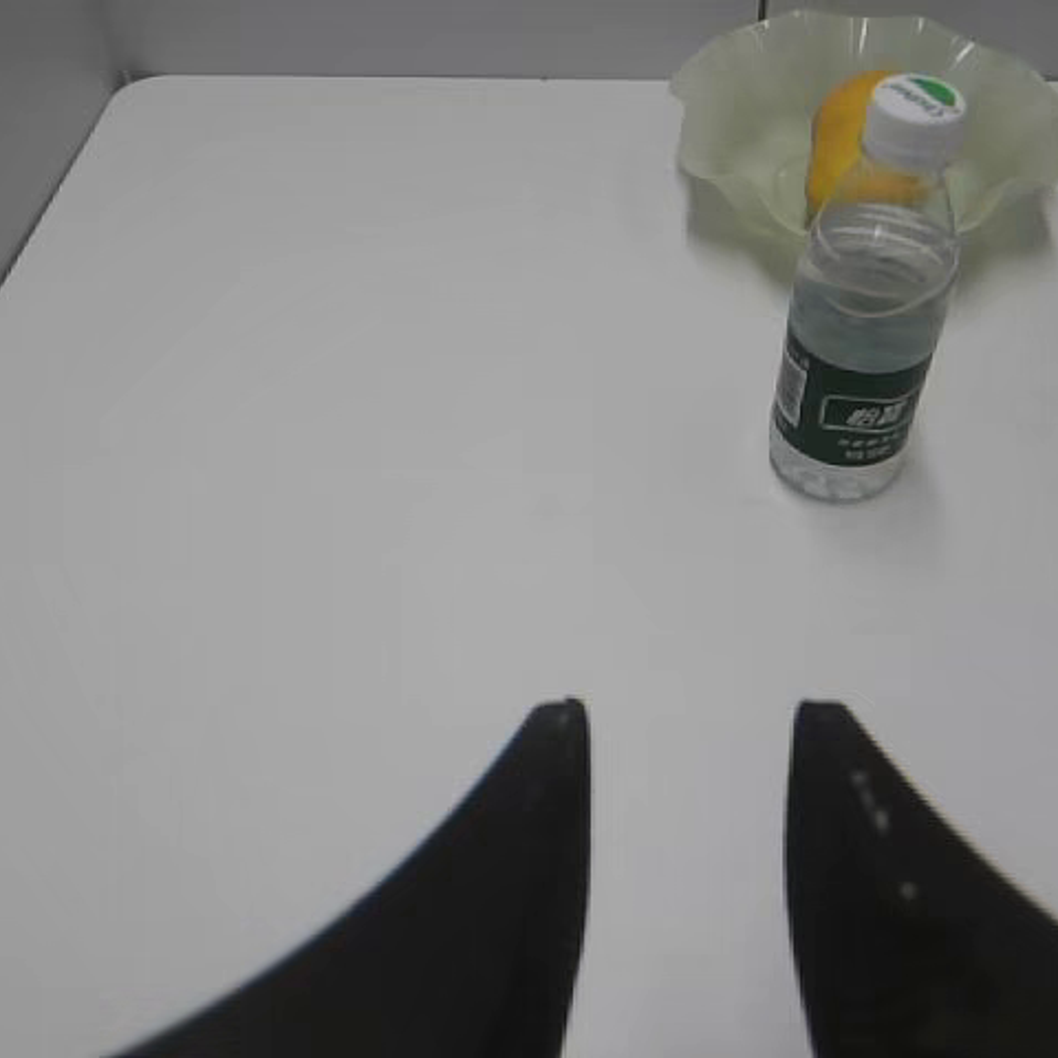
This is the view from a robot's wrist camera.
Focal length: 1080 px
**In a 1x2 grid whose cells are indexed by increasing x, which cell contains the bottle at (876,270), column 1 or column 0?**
Column 1.

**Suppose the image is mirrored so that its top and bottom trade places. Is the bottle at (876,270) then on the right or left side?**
Right.

